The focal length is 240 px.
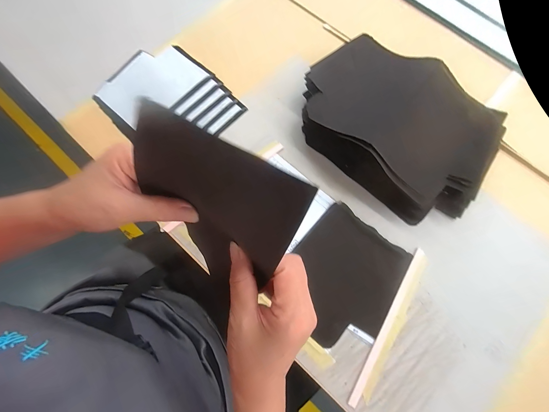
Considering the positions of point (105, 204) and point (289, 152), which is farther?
point (289, 152)

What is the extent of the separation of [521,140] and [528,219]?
0.404ft

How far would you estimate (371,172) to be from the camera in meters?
0.352

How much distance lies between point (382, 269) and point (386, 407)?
16.2 cm

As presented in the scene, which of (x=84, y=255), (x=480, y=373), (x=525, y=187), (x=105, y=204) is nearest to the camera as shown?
(x=105, y=204)

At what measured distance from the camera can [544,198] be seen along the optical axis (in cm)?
36.1

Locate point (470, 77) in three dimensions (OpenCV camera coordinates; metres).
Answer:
(0.327, -0.215, 0.407)

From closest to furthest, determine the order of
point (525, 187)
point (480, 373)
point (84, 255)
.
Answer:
point (480, 373), point (525, 187), point (84, 255)

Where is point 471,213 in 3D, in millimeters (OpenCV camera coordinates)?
(291, 11, 361)

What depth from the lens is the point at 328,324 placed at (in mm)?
319

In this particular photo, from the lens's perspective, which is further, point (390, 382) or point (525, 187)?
point (525, 187)

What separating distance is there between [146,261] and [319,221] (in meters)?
0.295

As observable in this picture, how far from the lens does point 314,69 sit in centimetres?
37.2

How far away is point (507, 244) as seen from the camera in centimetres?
35.1

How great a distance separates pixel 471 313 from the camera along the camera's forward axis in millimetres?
326

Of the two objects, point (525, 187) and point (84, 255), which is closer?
point (525, 187)

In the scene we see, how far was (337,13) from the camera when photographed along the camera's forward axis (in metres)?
0.470

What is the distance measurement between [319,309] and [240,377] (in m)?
0.153

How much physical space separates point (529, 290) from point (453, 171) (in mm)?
194

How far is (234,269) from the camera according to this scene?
206 millimetres

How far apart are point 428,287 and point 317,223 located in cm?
17.4

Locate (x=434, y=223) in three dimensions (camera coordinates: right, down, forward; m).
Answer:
(0.234, 0.026, 0.358)

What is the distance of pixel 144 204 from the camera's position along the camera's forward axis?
0.197 m
